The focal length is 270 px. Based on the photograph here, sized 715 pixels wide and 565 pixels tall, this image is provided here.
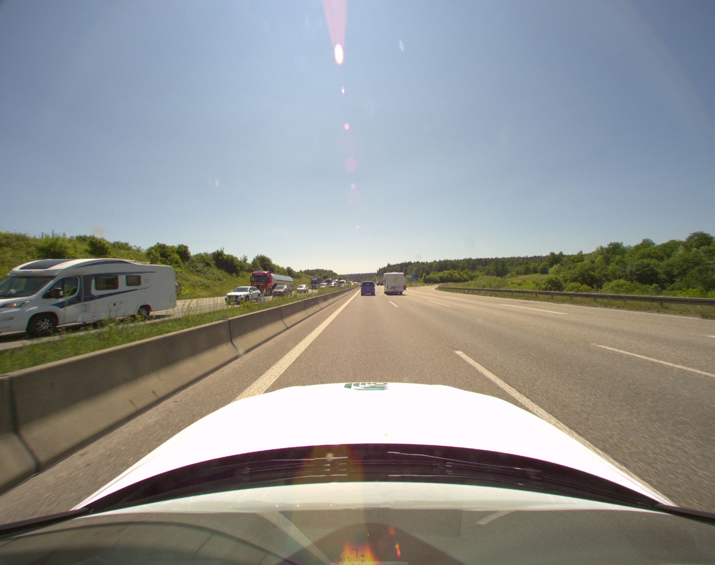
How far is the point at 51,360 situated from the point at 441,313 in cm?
1270

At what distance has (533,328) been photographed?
8586 millimetres

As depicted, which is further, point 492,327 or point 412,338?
point 492,327

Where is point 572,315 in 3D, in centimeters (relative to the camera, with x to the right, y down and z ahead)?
(945, 152, 1202)

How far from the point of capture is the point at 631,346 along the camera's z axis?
6.08 metres

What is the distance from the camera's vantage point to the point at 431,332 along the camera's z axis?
823 cm

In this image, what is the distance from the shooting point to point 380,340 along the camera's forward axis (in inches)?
280

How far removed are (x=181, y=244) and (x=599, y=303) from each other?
2337 inches

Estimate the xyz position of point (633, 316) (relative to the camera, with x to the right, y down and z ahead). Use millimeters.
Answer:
(11564, 1502, 11409)

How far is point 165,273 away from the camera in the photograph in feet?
46.8

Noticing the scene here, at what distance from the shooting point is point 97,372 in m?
2.95

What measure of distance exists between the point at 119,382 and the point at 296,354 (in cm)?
315

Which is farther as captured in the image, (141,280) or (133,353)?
(141,280)

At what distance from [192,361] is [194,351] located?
0.55 ft

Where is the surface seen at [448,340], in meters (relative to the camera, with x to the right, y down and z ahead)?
(2.23, 1.52, 6.91)

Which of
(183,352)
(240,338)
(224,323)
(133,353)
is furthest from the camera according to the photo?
(240,338)

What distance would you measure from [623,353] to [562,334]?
6.82 feet

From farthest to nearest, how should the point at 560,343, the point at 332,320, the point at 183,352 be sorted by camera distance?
the point at 332,320
the point at 560,343
the point at 183,352

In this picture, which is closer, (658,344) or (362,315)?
(658,344)

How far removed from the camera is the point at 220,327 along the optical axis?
17.9 ft

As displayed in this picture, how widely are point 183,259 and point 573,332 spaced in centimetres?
5679

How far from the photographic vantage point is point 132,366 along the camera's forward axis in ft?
11.0

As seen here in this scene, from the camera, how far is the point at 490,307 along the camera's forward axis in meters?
15.8
